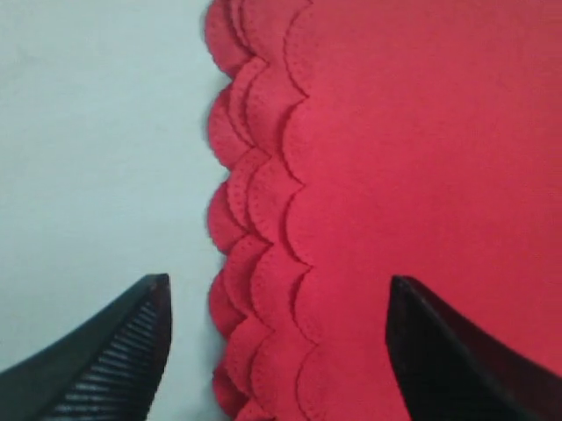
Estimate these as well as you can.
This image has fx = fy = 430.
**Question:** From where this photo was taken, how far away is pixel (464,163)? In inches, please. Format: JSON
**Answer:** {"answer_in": 7.4}

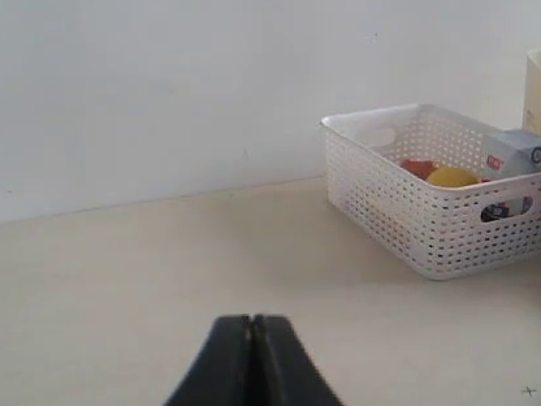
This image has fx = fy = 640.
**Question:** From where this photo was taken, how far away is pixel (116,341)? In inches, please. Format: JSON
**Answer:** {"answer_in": 18.9}

